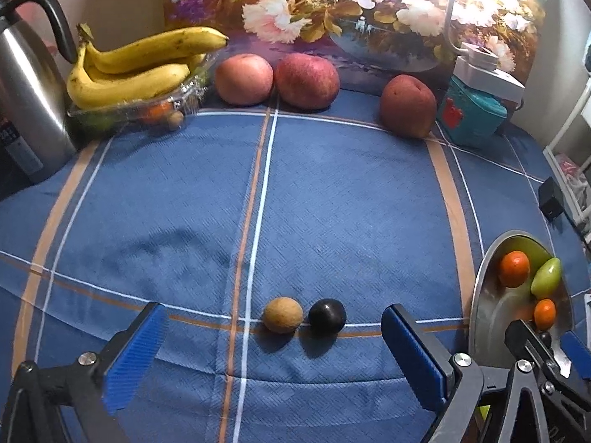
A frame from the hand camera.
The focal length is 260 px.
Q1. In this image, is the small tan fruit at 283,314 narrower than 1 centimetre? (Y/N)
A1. N

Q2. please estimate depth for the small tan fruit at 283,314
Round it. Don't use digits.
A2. sixteen centimetres

